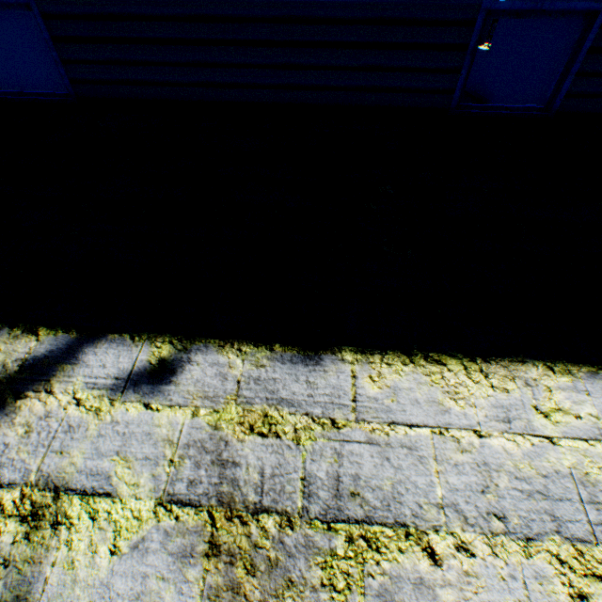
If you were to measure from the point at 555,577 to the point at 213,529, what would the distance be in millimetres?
1280

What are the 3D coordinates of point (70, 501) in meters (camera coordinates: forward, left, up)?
(1.24, 0.95, -0.83)

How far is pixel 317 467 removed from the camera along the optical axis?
4.28 ft

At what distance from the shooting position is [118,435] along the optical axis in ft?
4.52

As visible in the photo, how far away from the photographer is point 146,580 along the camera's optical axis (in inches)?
43.3

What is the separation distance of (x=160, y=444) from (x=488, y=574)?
1.39 m

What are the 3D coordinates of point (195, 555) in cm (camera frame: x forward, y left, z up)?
(114, 40, -96)

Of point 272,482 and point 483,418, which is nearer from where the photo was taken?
point 272,482

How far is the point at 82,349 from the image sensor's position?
1.63 metres

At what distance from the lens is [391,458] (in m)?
1.32

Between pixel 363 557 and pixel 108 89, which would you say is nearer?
pixel 363 557

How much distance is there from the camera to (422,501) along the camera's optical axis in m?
1.23

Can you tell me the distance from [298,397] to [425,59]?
3.27 meters

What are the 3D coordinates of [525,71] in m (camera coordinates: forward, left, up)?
(6.45, -4.80, 4.92)

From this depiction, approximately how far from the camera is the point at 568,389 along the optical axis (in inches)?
58.6

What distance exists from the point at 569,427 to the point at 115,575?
78.4 inches

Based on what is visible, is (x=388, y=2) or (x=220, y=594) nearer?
(x=220, y=594)

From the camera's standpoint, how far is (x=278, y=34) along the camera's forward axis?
110 inches

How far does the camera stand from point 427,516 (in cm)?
120

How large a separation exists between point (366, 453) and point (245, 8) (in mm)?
3630

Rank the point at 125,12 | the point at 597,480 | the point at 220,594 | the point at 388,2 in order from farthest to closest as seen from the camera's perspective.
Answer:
the point at 125,12, the point at 388,2, the point at 597,480, the point at 220,594

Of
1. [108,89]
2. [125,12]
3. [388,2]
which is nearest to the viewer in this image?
[388,2]

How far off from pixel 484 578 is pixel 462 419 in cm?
56
